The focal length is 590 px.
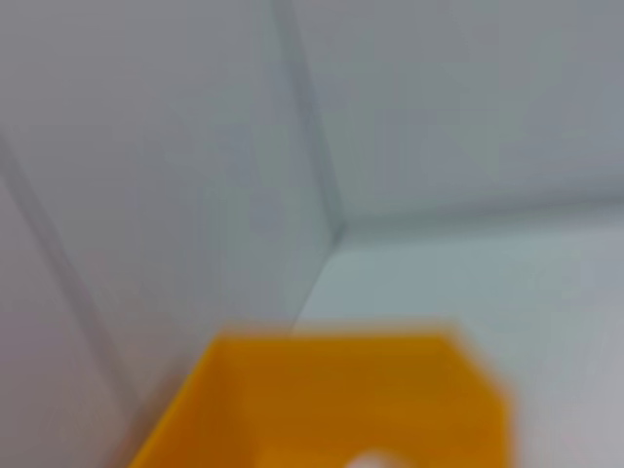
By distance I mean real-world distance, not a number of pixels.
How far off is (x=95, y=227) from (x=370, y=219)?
39.8 cm

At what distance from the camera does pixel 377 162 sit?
2.270 feet

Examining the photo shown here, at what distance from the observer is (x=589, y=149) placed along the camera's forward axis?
62.7cm

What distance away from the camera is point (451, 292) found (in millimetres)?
641

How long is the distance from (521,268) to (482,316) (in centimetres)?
8.5

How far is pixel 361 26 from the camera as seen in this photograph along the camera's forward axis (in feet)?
2.044

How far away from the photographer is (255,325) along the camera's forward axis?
0.575m

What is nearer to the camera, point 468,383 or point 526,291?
point 468,383

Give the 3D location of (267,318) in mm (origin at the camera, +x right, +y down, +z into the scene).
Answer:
(-38, 82, 597)

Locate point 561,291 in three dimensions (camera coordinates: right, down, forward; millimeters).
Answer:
(252, 54, 591)

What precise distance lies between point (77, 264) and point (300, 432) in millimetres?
207

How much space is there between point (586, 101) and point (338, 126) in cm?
25.7

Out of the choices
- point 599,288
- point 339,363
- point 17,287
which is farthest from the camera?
point 599,288

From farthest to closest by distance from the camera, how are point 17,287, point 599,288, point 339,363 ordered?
1. point 599,288
2. point 339,363
3. point 17,287

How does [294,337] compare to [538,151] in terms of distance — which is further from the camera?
[538,151]

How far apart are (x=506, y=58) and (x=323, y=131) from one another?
20.9cm

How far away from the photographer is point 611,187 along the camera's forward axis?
25.15 inches

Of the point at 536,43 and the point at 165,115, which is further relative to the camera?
the point at 536,43

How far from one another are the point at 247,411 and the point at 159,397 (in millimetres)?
68

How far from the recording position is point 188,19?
0.505 m

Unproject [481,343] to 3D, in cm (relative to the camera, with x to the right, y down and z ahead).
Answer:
(16.5, 10.1, 56.3)

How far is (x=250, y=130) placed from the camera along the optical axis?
589 mm

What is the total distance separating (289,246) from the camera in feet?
2.137
